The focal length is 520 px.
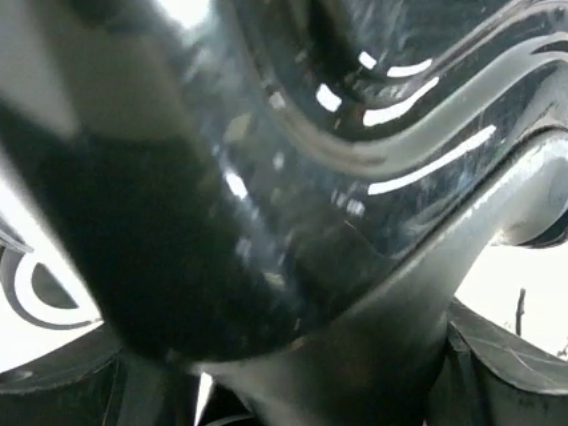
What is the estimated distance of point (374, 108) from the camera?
73 millimetres

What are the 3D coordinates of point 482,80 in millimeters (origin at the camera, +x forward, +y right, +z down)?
(80, 31, -21)

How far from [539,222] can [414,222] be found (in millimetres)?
44

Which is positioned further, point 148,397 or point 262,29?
point 148,397

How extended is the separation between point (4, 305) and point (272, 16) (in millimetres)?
250

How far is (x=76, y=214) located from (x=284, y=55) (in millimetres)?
31

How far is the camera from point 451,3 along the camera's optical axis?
0.07 metres

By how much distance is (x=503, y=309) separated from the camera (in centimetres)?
61.6

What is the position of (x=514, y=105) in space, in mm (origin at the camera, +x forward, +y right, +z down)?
(84, 39, -18)

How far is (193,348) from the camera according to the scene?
7.2cm

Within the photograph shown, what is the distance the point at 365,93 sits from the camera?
2.83 inches

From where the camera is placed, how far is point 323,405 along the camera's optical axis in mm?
86

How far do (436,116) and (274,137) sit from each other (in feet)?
0.09

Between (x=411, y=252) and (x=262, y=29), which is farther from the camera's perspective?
(x=411, y=252)

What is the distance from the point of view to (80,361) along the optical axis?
0.08 meters

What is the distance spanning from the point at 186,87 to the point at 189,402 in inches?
3.06

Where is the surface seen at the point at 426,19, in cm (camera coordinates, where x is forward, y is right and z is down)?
(7.2, 2.0, -2.7)

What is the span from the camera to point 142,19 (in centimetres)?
5.2

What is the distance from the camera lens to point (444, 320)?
9.5 centimetres

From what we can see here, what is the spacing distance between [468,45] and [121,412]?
7.5 centimetres
